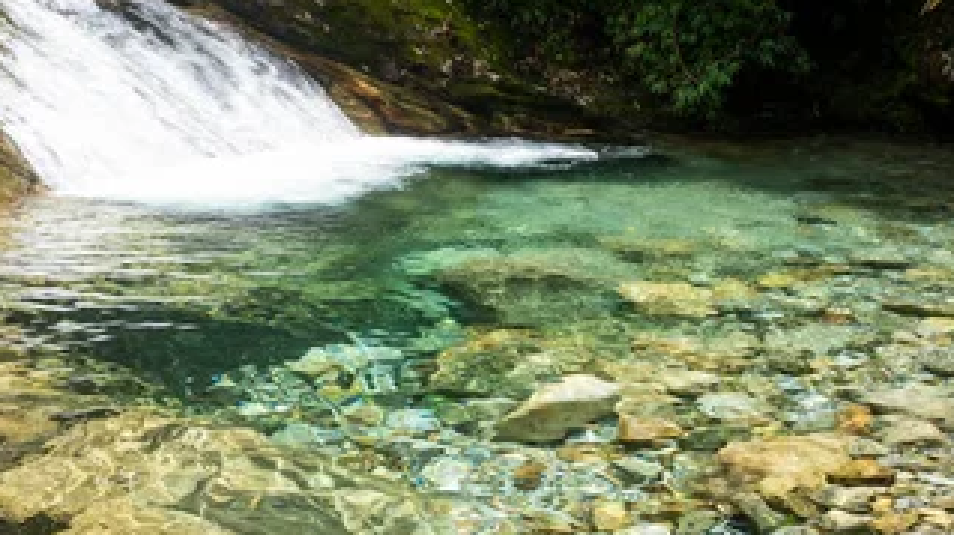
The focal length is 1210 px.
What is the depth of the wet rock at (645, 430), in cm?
452.0
